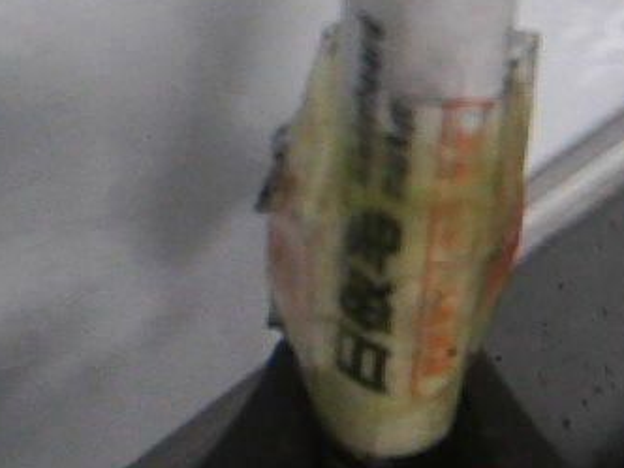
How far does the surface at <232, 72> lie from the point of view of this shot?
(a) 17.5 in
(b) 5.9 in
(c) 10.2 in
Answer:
b
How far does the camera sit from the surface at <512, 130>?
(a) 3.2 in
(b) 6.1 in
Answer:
a
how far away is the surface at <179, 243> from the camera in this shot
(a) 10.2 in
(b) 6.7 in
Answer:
b
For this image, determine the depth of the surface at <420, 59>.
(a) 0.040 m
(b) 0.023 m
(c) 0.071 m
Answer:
c
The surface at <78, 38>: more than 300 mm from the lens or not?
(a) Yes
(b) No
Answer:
b
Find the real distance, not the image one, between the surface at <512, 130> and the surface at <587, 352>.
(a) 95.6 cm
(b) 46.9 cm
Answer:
a
